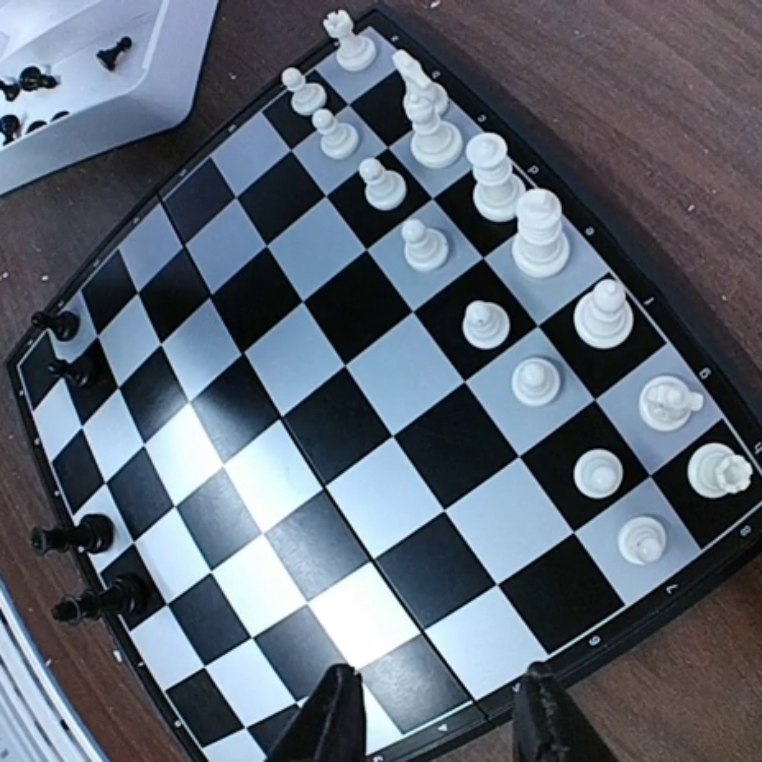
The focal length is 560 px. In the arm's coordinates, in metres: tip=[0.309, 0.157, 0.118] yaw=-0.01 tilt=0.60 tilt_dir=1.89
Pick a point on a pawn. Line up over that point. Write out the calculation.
Pawn: pixel (339, 135)
Spot straight below the gripper: (497, 590)
Gap right in the image ≈ -0.054 m
Gap up in the image ≈ 0.171 m
Image right, in the arm's axes = (cos(yaw), sin(yaw)) = (cos(-0.01), sin(-0.01)) = (1.000, -0.010)
Image up, in the arm's axes = (-sin(yaw), cos(yaw)) = (0.010, 1.000)
Move = gap right × image right + gap up × image up = -0.054 × (1.000, -0.010) + 0.171 × (0.010, 1.000) = (-0.052, 0.172) m
Target = tip + move = (0.309, 0.157) + (-0.052, 0.172) = (0.257, 0.329) m
Distance to move = √((-0.052)² + 0.172²) = 0.180 m
Lined up before the move (within 0.02 m)? 0.180 ≥ 0.02, so no
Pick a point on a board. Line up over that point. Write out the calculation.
Board: pixel (327, 483)
Spot straight below the gripper: (497, 590)
Gap right in the image ≈ -0.060 m
Gap up in the image ≈ 0.037 m
Image right, in the arm's axes = (cos(yaw), sin(yaw)) = (cos(-0.01), sin(-0.01)) = (1.000, -0.010)
Image up, in the arm's axes = (-sin(yaw), cos(yaw)) = (0.010, 1.000)
Move = gap right × image right + gap up × image up = -0.060 × (1.000, -0.010) + 0.037 × (0.010, 1.000) = (-0.060, 0.038) m
Target = tip + move = (0.309, 0.157) + (-0.060, 0.038) = (0.249, 0.195) m
Distance to move = √((-0.060)² + 0.038²) = 0.071 m
Lined up before the move (within 0.02 m)? 0.071 ≥ 0.02, so no
